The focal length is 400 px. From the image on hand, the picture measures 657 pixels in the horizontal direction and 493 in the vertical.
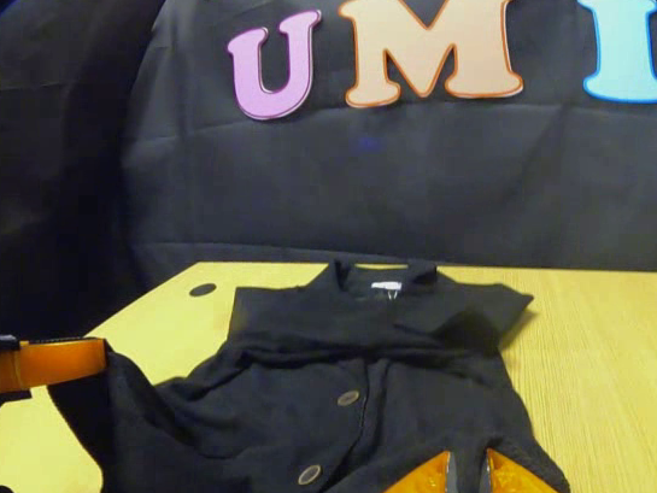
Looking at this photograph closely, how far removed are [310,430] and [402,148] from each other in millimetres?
643

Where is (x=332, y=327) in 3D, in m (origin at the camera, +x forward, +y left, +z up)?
(0.404, -0.003, -0.092)

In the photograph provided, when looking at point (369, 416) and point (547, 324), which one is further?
point (547, 324)

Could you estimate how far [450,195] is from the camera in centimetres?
75.0

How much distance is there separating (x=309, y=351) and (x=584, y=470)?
0.924ft

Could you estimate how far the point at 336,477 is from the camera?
0.756ft

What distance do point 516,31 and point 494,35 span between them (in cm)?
4.2

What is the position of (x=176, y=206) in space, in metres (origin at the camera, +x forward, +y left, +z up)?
(1.117, 0.457, 0.149)

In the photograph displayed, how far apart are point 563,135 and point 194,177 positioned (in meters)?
0.897

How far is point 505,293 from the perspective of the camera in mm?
459

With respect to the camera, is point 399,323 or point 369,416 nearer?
point 369,416

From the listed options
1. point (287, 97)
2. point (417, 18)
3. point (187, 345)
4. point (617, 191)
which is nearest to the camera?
point (187, 345)

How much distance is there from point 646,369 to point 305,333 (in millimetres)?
354

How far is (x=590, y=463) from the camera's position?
19.9 centimetres

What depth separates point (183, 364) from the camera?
1.498ft

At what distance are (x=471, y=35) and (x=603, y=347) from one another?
67.0cm

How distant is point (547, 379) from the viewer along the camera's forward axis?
12.17 inches

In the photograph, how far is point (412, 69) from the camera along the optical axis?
71.4 centimetres

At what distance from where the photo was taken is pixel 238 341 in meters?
0.421

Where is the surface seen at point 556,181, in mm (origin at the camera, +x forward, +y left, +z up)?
(636, -401, 153)

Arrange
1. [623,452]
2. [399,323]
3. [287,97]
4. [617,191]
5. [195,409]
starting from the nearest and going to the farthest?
[623,452] < [195,409] < [399,323] < [617,191] < [287,97]

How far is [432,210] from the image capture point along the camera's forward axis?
776 mm

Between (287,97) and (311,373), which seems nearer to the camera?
(311,373)
